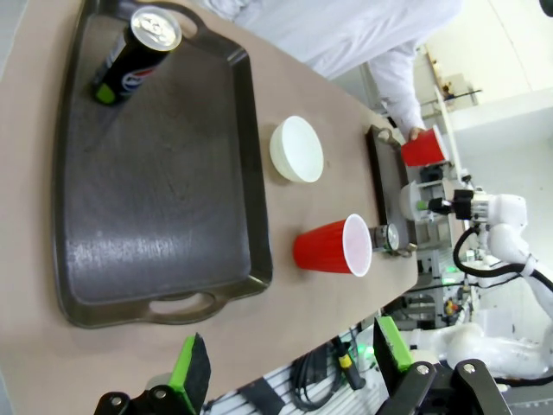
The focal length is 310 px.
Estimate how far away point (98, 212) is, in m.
0.28
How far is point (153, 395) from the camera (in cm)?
9.2
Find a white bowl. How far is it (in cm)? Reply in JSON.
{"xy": [296, 150], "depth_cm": 49.0}
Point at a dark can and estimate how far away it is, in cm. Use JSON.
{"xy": [152, 34], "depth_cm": 22.2}
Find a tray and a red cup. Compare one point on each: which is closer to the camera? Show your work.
Tray: at (160, 209), depth ~ 33.8 cm
Red cup: at (339, 246), depth ~ 45.1 cm
Comparison: 33.8 < 45.1
Closer: tray
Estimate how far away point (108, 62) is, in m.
0.25
